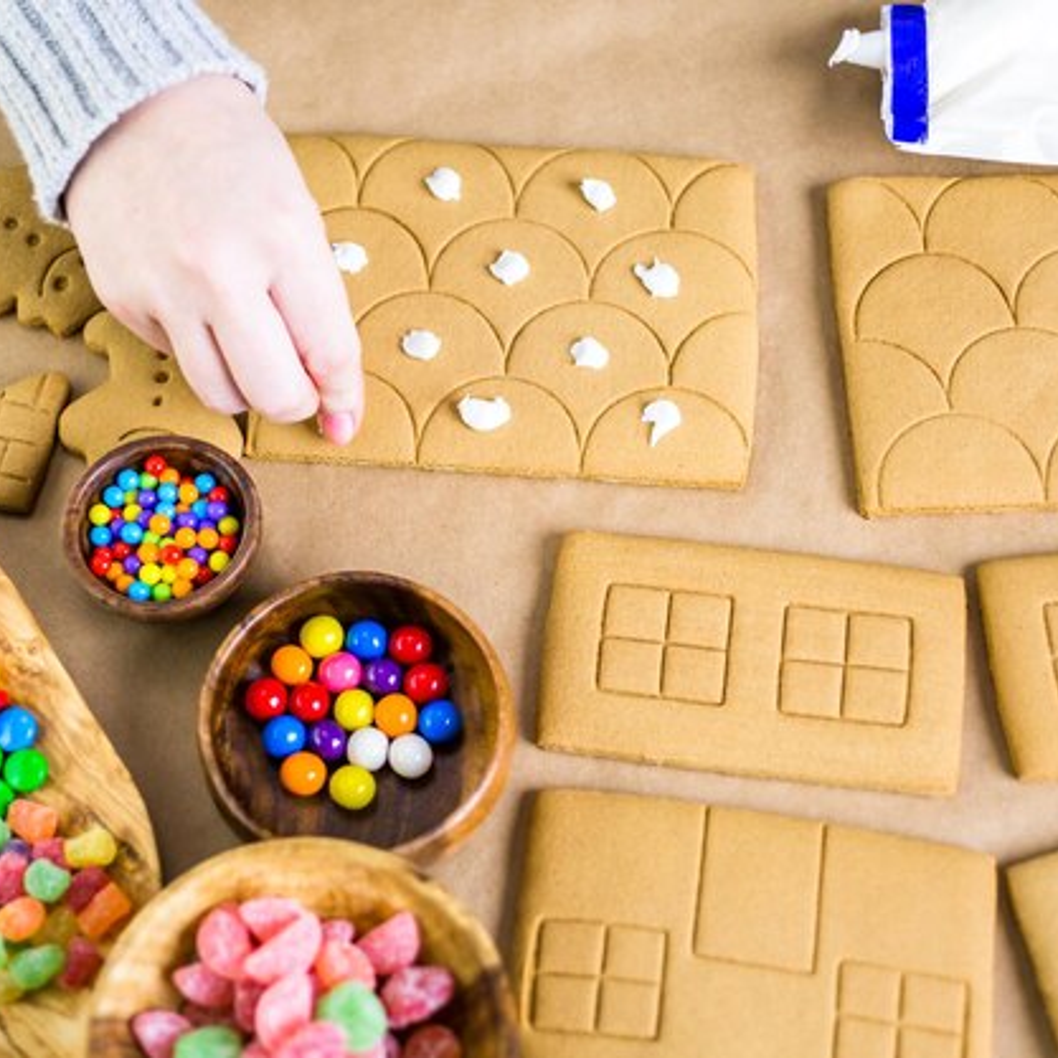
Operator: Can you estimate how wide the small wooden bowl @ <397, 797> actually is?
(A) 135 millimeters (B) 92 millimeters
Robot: B
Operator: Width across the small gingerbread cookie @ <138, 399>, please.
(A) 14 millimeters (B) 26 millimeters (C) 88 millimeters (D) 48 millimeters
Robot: D
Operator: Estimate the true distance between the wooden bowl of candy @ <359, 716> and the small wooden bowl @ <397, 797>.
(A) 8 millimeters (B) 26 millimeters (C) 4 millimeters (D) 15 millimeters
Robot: B
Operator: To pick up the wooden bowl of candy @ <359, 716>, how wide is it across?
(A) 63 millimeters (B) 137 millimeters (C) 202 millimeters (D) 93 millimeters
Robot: D
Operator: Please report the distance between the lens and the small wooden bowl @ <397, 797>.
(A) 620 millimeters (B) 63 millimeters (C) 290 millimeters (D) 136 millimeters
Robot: A
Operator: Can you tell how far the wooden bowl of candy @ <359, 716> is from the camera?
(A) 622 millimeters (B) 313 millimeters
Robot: A
